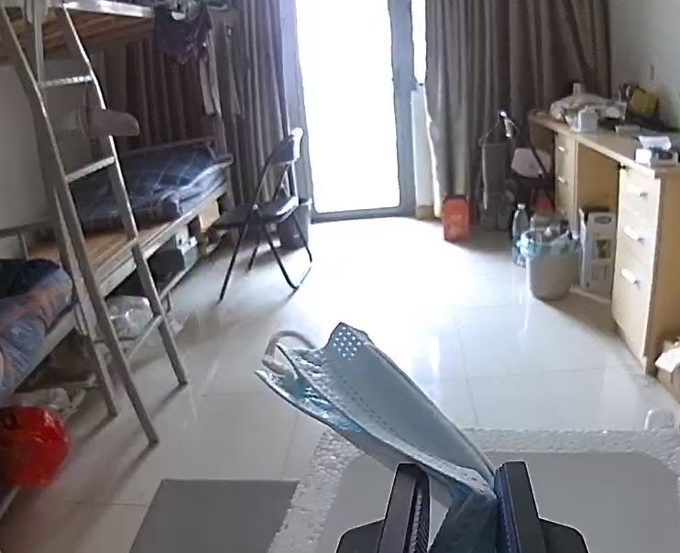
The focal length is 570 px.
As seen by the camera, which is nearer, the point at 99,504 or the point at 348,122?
the point at 99,504

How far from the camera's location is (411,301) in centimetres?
260.1

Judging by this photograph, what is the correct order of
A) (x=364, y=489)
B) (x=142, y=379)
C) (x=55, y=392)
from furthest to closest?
(x=142, y=379), (x=55, y=392), (x=364, y=489)

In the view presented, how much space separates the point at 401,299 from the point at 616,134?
126.9 cm

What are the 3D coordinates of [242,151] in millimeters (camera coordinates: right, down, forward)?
(-649, -803, 3571)

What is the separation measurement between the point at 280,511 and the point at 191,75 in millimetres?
3541

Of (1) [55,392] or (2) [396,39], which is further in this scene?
(2) [396,39]

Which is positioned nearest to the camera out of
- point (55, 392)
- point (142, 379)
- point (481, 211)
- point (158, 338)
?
point (55, 392)

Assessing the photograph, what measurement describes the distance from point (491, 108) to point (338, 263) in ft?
4.565

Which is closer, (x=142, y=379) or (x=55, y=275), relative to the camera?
(x=55, y=275)

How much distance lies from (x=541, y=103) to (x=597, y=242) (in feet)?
4.721

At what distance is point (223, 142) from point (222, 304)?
3.956ft

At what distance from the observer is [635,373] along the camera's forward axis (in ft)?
5.905

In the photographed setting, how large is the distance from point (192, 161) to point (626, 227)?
250.0cm

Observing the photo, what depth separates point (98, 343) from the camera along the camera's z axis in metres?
1.924

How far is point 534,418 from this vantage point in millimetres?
1673

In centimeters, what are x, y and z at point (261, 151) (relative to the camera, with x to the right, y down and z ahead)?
(-52.4, -80.2, 358.2)

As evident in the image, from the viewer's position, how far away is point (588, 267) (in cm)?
236.1

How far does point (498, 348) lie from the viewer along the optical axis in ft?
6.955

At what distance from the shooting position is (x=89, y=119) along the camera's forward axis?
178.1cm

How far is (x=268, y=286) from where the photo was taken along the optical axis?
296.6 cm

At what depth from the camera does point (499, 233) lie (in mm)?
3320

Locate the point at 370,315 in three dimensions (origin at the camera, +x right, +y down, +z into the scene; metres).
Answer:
(0.136, 0.171, 2.508)
